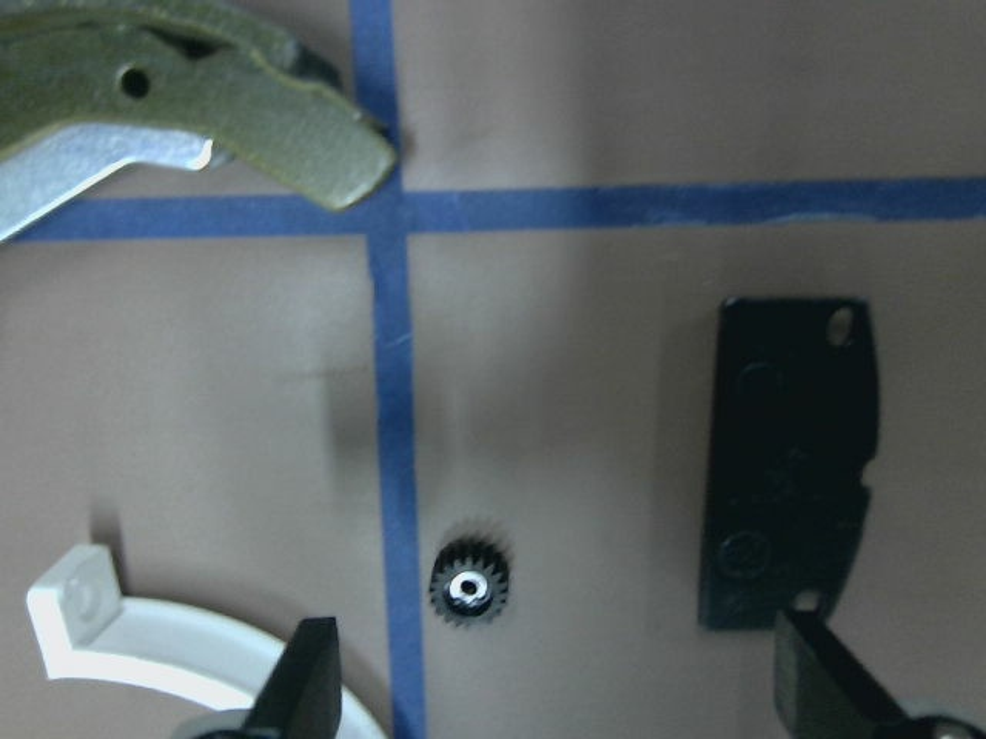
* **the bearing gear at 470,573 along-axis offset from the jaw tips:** 3 centimetres
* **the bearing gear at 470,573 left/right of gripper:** Left
